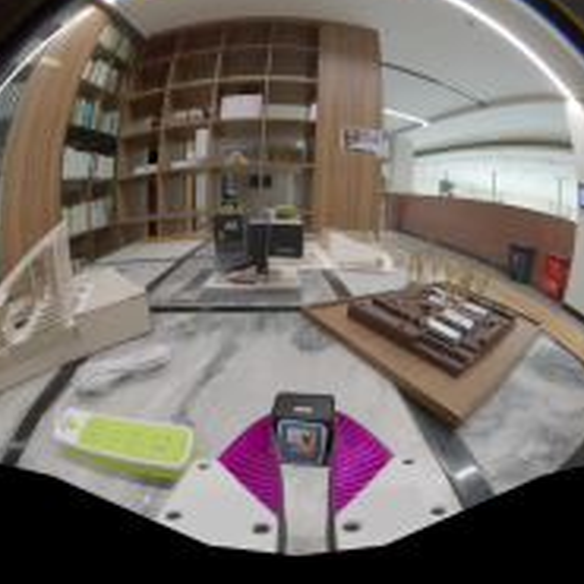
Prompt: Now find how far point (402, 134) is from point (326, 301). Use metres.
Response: 7.93

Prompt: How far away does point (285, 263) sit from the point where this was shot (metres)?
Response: 1.09

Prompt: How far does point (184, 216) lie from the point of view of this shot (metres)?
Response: 2.77

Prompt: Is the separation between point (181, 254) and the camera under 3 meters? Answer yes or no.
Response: yes

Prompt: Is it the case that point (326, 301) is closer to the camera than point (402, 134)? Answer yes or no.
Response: yes

